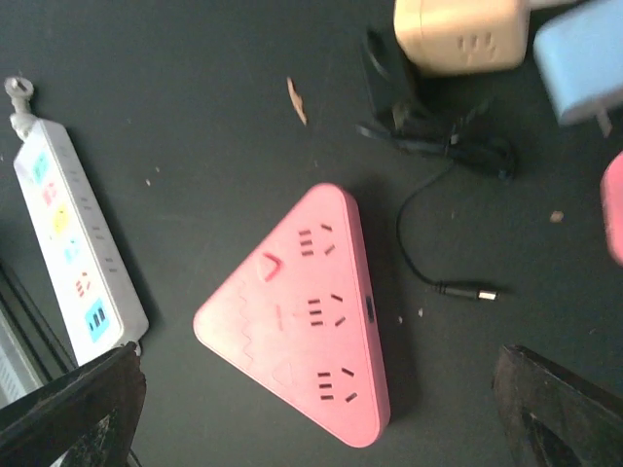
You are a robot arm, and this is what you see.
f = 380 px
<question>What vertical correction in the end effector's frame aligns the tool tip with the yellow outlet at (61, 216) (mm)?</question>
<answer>down: 85 mm</answer>
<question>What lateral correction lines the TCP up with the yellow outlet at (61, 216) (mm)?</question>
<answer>left: 268 mm</answer>
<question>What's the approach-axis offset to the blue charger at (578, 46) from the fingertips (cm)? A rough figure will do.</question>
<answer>12 cm</answer>
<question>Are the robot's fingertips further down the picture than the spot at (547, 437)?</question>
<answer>no</answer>
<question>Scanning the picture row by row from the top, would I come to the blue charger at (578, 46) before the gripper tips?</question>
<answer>yes</answer>
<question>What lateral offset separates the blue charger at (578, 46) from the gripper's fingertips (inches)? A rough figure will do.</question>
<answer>right: 5 in</answer>
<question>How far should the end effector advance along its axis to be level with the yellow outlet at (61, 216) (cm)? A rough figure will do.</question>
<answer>29 cm</answer>
